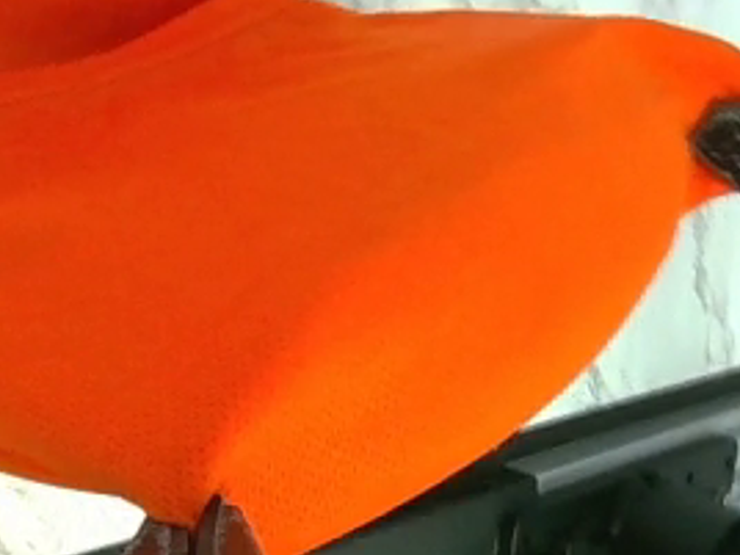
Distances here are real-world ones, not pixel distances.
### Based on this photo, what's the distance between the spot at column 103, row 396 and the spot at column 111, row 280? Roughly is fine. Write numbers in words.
Three centimetres.

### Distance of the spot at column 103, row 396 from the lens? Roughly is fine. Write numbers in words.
Fifteen centimetres.

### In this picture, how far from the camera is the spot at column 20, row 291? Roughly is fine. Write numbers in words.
Eighteen centimetres.

